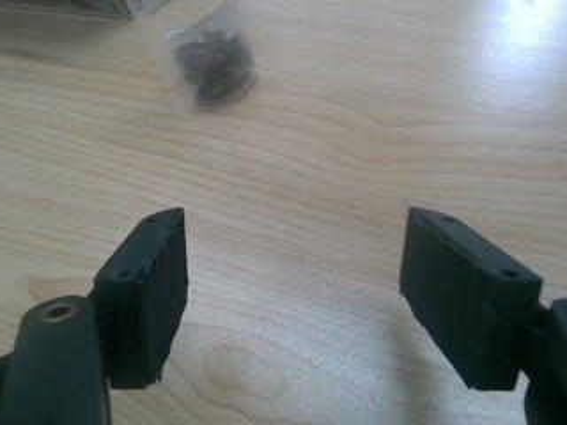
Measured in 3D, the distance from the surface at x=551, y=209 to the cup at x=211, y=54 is 0.15 meters.
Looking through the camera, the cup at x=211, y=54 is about 0.17 meters away.
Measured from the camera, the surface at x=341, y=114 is 0.19 meters away.
